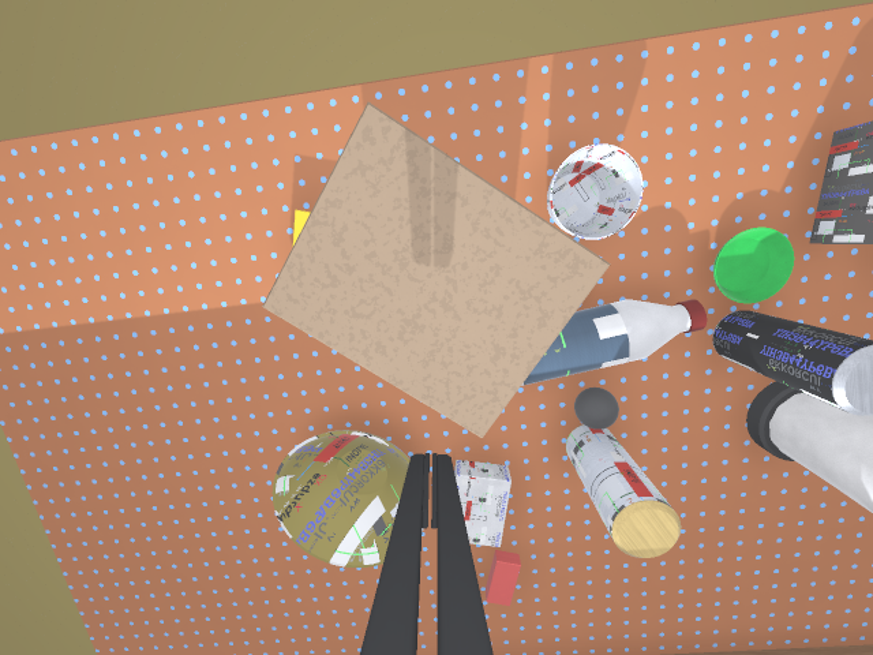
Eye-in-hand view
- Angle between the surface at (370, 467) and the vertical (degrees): 90°
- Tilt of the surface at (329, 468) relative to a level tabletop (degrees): 37°
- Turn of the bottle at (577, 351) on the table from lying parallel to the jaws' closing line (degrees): 16°
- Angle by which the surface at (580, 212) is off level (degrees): 0°
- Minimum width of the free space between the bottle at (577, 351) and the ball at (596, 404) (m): 0.027 m
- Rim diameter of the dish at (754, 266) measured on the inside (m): 0.068 m
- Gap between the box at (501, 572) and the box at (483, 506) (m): 0.031 m
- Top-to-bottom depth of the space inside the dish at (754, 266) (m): 0.015 m
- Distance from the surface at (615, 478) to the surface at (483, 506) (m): 0.152 m
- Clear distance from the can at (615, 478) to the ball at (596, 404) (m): 0.005 m
